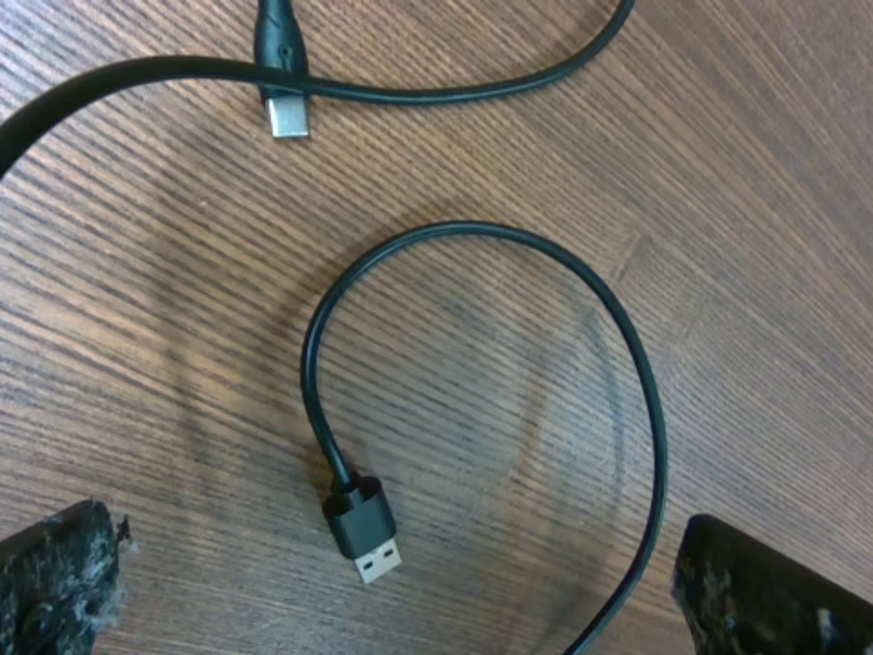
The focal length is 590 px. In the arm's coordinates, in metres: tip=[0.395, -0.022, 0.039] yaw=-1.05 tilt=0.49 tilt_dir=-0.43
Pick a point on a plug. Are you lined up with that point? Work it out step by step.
Plug: at (357, 510)
Going straight down, the gripper lands at: (319, 439)
Gap right in the image ~ 0.008 m
Gap up in the image ~ -0.018 m
Image right, in the arm's axes = (cos(yaw), sin(yaw)) = (cos(-1.05), sin(-1.05)) = (0.498, -0.867)
Image up, in the arm's axes = (-sin(yaw), cos(yaw)) = (0.867, 0.498)
Move = gap right * image right + gap up * image up = 0.008 * (0.498, -0.867) + (-0.018) * (0.867, 0.498) = (-0.012, -0.016) m
Target = tip + move = (0.395, -0.022) + (-0.012, -0.016) = (0.383, -0.038) m
Length of the move = sqrt((-0.012)**2 + (-0.016)**2) = 0.02000 m
Lined up (within 0.02 m)? 0.02000 >= 0.02, so no
